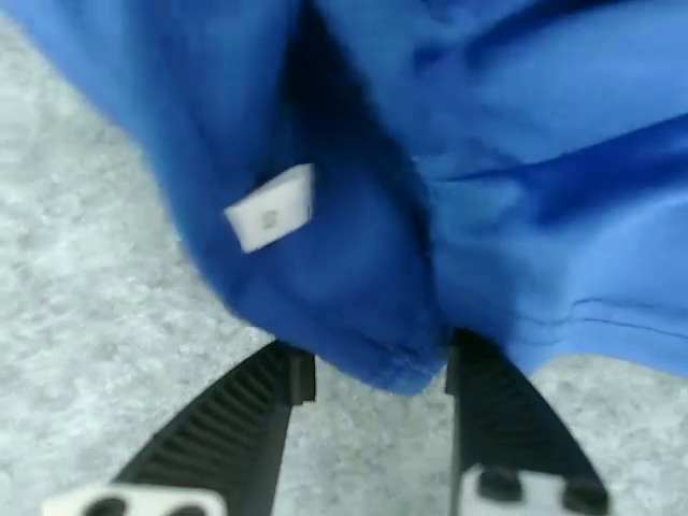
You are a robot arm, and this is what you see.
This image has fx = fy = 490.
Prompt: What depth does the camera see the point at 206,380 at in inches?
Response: 5.1

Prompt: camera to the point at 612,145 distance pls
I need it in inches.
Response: 3.8

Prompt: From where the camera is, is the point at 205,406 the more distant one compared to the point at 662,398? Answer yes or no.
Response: No

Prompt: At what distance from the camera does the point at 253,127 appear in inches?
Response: 3.6

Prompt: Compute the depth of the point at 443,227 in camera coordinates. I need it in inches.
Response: 4.2

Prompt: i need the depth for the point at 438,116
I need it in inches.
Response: 3.7

